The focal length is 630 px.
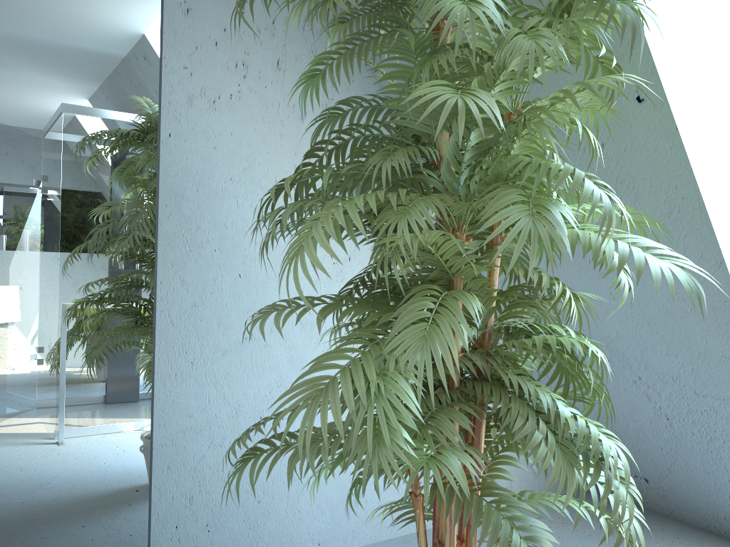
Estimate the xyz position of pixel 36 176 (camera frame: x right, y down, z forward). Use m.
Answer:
(-0.99, -0.29, 1.89)

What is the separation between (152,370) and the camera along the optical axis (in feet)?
6.86

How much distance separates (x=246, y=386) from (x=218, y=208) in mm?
638

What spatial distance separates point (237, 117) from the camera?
7.29ft

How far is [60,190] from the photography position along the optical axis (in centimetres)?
193

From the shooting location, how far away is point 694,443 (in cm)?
249

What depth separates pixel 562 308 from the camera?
1.41m

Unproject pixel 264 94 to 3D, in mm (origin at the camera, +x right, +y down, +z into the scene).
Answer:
(-361, -646, 2278)

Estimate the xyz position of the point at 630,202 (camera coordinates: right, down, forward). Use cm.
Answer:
(84, -23, 201)

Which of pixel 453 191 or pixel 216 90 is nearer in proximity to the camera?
pixel 453 191

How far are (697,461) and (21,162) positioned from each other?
2.68 m

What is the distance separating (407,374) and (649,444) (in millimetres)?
2059

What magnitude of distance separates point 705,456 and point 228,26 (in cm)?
242

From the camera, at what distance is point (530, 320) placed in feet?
5.31

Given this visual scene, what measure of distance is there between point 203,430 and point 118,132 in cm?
103

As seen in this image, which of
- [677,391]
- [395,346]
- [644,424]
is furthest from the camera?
[644,424]

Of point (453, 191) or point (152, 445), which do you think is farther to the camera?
point (152, 445)

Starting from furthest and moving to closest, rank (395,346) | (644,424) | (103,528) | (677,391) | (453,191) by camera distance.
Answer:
1. (644,424)
2. (677,391)
3. (103,528)
4. (453,191)
5. (395,346)

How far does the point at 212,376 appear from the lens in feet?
7.17

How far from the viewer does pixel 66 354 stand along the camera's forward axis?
1.95 meters

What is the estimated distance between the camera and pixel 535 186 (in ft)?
3.50

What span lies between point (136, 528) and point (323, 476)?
69cm

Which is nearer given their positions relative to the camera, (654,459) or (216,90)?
(216,90)
